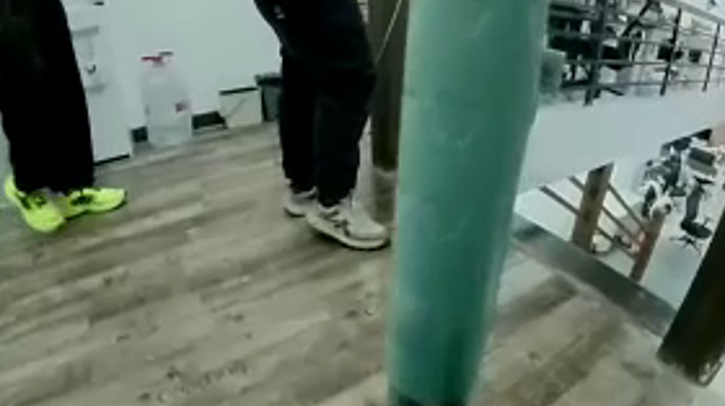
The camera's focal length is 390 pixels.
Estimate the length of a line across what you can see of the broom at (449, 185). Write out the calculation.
Physical size ≈ 2.3 cm
Opposite edges: (401, 181), (517, 192)
Apparent size = sqrt((517 - 401)^2 + (192 - 181)^2) = 117 px
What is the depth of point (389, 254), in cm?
124.9
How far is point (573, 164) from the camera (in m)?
2.59
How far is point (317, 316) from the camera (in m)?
1.01
